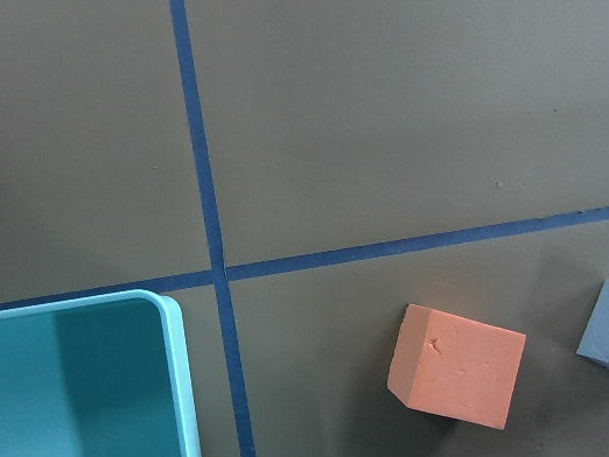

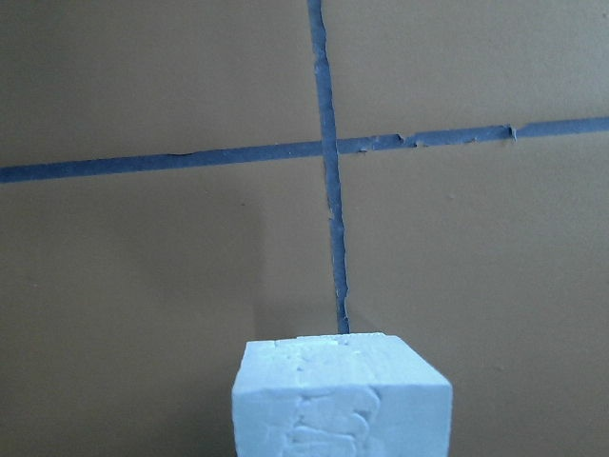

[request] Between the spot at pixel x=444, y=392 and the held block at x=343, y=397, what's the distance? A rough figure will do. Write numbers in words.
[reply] Four centimetres
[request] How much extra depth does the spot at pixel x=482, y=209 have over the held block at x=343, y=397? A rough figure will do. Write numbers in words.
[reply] Fourteen centimetres
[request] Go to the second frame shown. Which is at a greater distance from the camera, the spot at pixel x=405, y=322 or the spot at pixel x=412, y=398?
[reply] The spot at pixel x=405, y=322
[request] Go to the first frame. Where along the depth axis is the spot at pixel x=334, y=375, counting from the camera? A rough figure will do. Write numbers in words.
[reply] Thirty-seven centimetres
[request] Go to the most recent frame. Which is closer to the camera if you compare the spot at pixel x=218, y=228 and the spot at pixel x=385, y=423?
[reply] The spot at pixel x=385, y=423
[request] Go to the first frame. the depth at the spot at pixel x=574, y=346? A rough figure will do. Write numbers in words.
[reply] Thirty-nine centimetres
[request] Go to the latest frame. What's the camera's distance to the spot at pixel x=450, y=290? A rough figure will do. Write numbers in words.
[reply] Thirty-one centimetres
